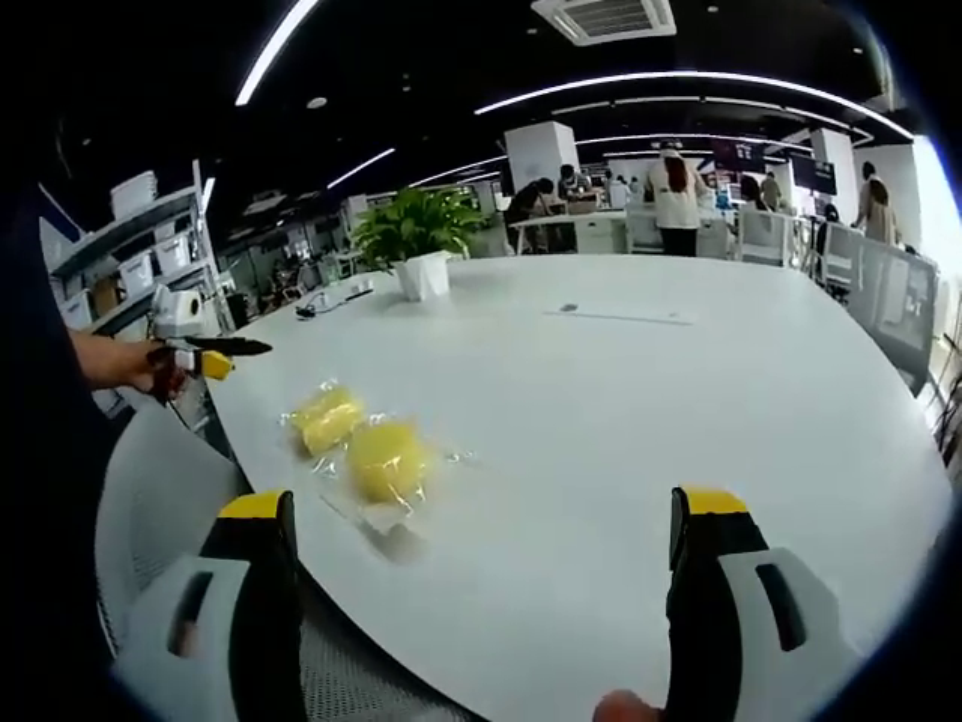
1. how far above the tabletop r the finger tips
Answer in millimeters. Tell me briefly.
I'd estimate 107 mm.
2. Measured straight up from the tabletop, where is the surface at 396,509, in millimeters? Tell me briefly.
It's 0 mm up.
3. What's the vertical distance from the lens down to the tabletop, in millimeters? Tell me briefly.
It's 213 mm up.
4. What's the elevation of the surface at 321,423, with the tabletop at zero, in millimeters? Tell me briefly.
Its height is 33 mm.
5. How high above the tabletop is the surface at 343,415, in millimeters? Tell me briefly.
It's 29 mm up.
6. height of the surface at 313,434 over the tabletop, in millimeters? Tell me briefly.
It's 27 mm up.
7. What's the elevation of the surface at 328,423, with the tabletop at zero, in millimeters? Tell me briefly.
It's 30 mm up.
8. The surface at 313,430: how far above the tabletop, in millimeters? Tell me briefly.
It's 30 mm up.
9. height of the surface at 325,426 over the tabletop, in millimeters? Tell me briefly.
It's 28 mm up.
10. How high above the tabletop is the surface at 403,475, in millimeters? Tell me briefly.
It's 36 mm up.
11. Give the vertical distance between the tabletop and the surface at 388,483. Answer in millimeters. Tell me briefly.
It's 32 mm up.
